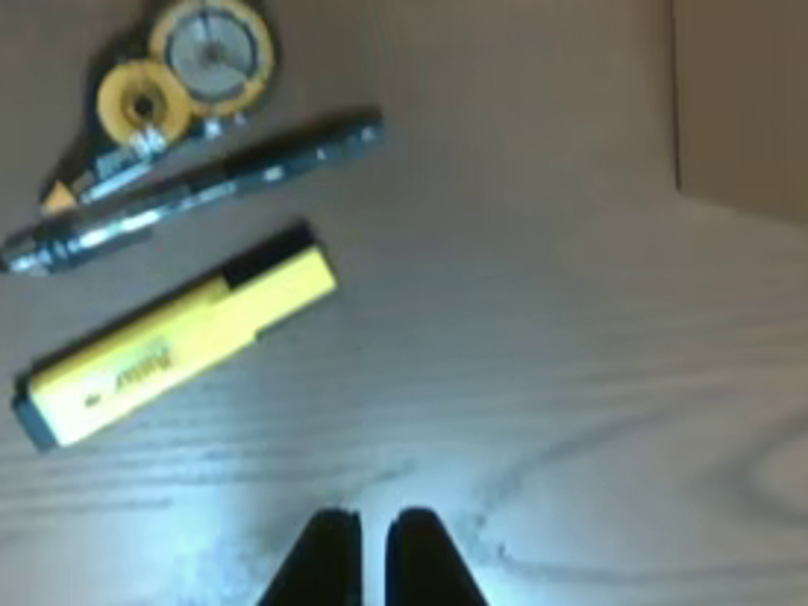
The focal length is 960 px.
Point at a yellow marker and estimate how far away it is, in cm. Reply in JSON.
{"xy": [121, 366], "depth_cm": 32.0}
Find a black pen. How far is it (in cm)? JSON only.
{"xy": [63, 242], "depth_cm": 31.6}
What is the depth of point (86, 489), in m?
0.34
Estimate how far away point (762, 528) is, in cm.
39.2
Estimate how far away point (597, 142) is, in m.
0.35
